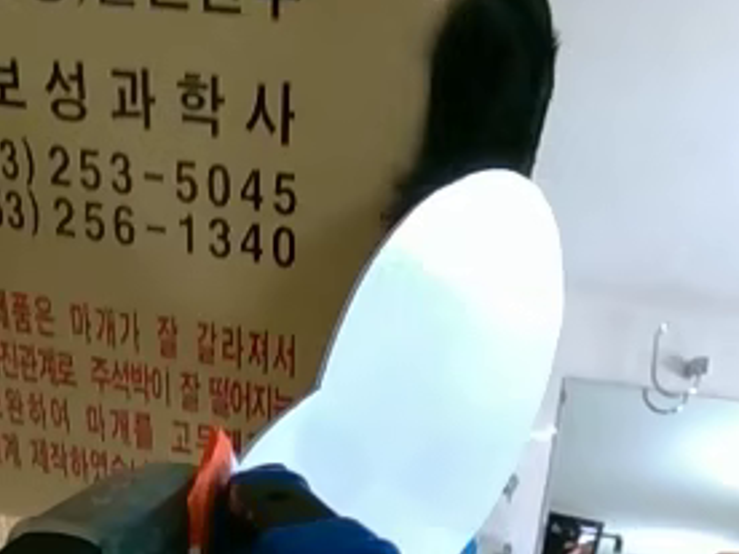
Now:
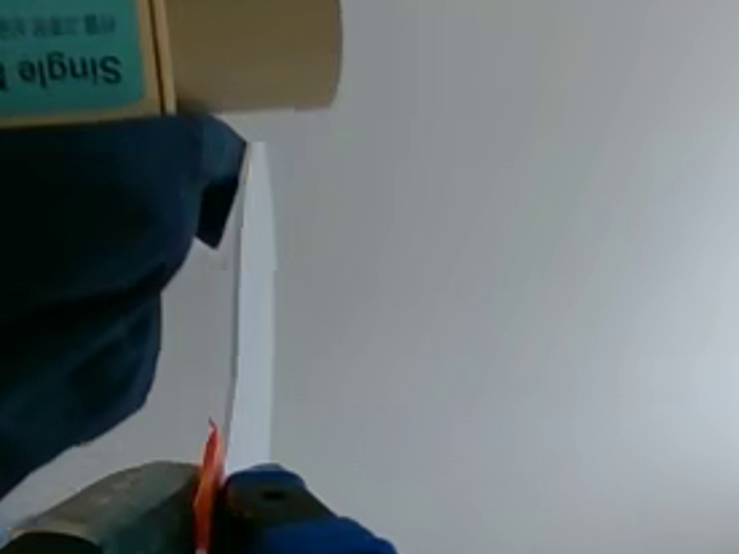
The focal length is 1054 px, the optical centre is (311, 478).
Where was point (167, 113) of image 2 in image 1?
out of view
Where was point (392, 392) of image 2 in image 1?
[738, 13]
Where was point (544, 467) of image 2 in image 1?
out of view
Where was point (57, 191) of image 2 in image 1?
out of view
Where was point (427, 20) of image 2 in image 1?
out of view
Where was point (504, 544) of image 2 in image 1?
out of view
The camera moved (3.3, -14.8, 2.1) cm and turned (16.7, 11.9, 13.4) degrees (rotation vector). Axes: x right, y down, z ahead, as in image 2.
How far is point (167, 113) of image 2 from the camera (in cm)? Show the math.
In image 1: out of view, so can't triangulate
Depth by eye ≈ 52.5 cm
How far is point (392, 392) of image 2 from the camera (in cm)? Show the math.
In image 1: (738, 13)
Lens distortion: too large to triangulate
Depth by eye ≈ 172.3 cm
